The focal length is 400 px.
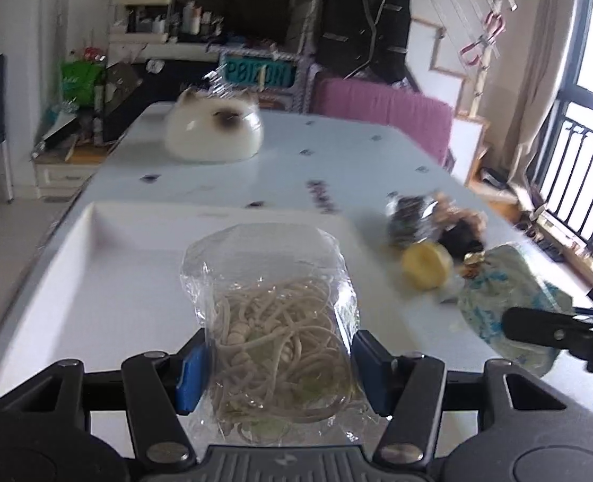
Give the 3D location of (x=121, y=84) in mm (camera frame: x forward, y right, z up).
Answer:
(1798, -905, 819)

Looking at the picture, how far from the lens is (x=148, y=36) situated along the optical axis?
5.568 feet

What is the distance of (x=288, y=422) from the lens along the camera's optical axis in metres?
0.111

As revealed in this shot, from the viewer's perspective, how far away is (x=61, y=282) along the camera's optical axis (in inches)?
11.33

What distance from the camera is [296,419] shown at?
0.110 m

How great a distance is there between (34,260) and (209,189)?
272mm

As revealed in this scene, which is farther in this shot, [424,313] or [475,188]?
[475,188]

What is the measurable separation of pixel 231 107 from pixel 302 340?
1.891ft

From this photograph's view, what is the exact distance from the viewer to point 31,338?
0.223 m

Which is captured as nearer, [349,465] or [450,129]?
[349,465]

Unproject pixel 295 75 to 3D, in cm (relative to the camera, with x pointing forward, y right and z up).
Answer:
(186.0, 0.0, 82.9)

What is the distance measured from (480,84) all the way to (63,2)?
8.293ft

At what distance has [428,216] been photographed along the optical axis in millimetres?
503

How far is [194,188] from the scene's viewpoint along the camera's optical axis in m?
0.552

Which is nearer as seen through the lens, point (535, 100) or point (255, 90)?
point (255, 90)

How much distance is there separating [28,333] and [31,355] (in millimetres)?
15

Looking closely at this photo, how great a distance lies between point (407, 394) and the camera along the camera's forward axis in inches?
3.24

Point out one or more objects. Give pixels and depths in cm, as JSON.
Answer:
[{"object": "white cat-face dome", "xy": [213, 128], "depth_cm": 61.6}, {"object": "shallow white rectangular tray", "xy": [115, 260], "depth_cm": 37.0}]
